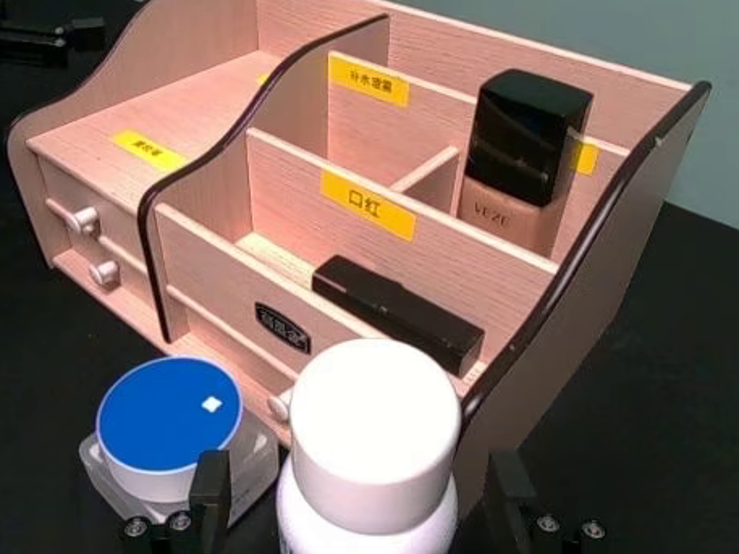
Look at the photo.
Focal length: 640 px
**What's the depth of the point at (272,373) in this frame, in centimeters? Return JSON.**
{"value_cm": 28.1}

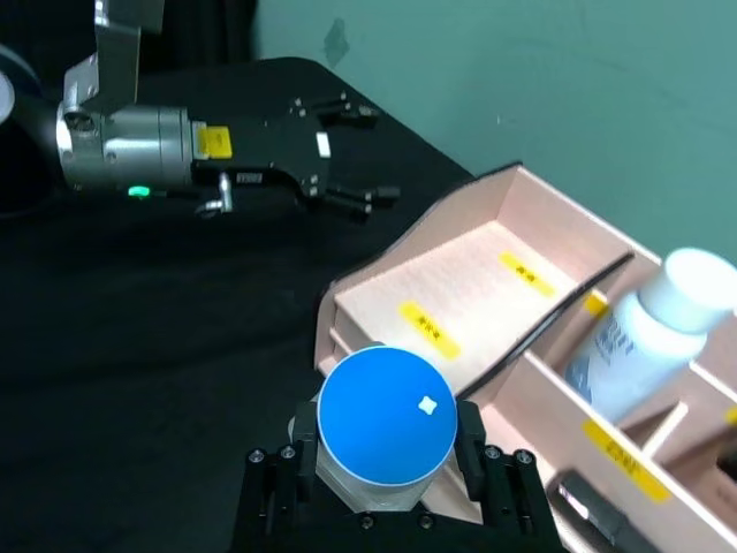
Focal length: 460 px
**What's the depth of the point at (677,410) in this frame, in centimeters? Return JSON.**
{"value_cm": 26.0}

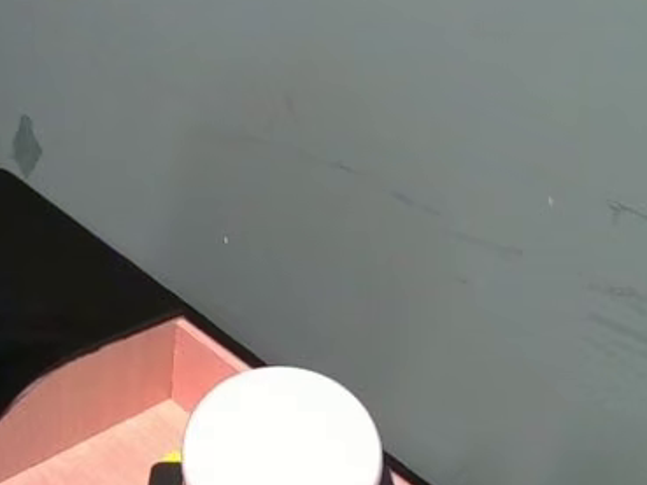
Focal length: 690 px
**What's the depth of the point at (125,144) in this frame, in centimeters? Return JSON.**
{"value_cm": 63.2}

